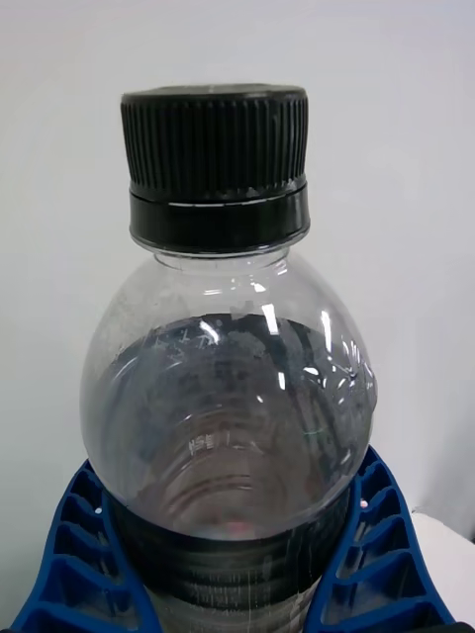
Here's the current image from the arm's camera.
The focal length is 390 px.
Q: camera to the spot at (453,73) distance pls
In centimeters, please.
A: The distance from the camera to the spot at (453,73) is 43.2 centimeters.
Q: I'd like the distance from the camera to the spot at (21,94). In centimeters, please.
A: The camera is separated from the spot at (21,94) by 24.3 centimeters.
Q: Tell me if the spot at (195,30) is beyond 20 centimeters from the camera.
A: yes
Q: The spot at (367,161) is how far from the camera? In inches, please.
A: Measured from the camera, the spot at (367,161) is 16.0 inches away.
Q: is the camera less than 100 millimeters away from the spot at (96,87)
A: no
